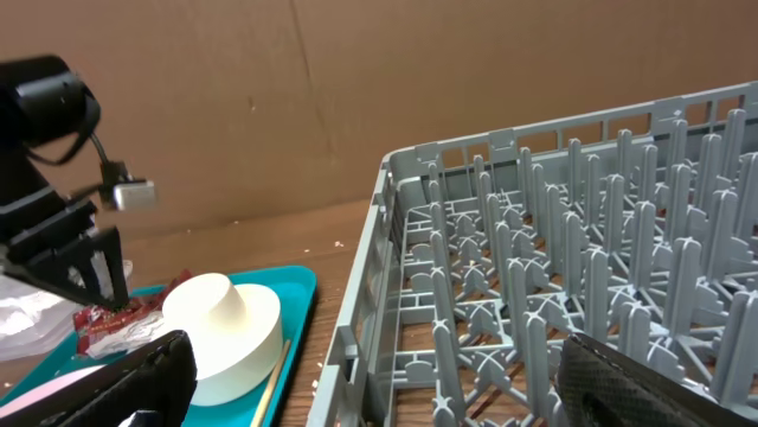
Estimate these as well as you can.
The teal tray at (x=290, y=280) left of the hand?
[a] Yes
[b] No
a
the move from the grey dish rack at (x=654, y=189) to the teal tray at (x=290, y=280) in camera left/right, up/down, forward/back?
[a] right: 40cm, then down: 11cm, then forward: 6cm
[b] left: 40cm, then up: 11cm, then forward: 6cm
[c] left: 40cm, then down: 11cm, then forward: 6cm
[d] right: 40cm, then up: 11cm, then forward: 6cm
c
